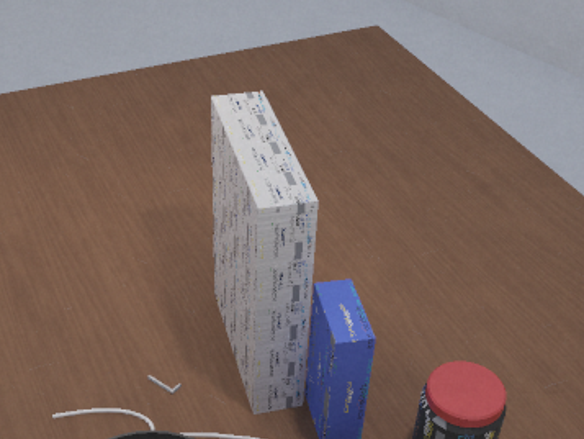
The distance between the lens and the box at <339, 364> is 0.855 meters.
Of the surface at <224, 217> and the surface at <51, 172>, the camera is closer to the surface at <224, 217>.
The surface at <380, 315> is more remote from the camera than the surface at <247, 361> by 0.150 meters.
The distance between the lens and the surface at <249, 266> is 0.883 meters.
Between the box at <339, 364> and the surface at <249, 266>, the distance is 0.130 meters.
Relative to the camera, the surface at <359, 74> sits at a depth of 1.607 meters.
